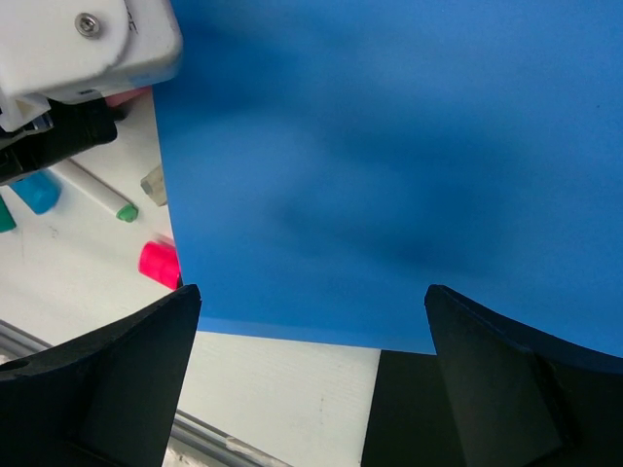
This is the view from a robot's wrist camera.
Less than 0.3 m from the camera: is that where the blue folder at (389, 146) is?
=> yep
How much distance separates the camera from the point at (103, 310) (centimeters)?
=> approximately 30.3 cm
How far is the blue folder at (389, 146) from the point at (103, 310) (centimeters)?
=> approximately 25.9 cm
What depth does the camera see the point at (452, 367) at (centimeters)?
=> approximately 12.3 cm
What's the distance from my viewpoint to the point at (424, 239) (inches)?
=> approximately 7.5 in
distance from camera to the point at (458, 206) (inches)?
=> approximately 7.2 in
